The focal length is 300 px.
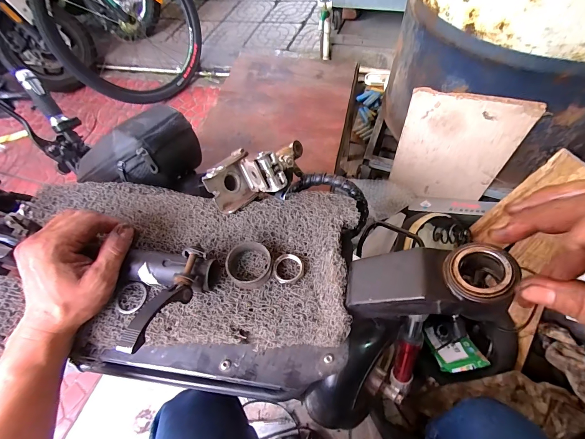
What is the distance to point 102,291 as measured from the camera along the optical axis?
30.5 cm

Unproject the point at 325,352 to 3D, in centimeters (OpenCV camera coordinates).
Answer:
(3.5, 14.0, 31.7)

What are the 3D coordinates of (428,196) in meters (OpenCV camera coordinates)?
(0.383, -0.065, 0.842)

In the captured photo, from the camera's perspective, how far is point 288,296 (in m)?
0.330

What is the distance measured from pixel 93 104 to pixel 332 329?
185.8 cm

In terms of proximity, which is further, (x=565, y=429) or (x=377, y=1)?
(x=377, y=1)

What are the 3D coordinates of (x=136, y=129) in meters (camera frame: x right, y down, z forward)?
(-0.228, -0.132, 0.438)

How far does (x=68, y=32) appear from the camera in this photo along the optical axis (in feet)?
5.144

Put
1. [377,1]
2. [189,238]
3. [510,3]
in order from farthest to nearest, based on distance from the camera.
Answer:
1. [377,1]
2. [510,3]
3. [189,238]

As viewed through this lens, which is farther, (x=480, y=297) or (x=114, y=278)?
(x=114, y=278)

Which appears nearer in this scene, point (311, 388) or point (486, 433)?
point (486, 433)

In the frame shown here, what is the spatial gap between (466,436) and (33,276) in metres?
0.557

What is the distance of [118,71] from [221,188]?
68.14 inches

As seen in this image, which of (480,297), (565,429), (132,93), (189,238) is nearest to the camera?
(480,297)

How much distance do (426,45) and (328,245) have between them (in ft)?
1.776

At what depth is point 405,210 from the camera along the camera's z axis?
839 mm

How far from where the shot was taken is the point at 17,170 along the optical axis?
54.84 inches

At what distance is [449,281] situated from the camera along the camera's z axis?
0.243 m

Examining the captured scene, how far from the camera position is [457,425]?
42.8 cm

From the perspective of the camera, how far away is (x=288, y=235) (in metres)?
0.368

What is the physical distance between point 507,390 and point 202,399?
0.624 m

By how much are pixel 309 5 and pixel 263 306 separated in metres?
1.877

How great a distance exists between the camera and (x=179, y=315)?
1.079 ft
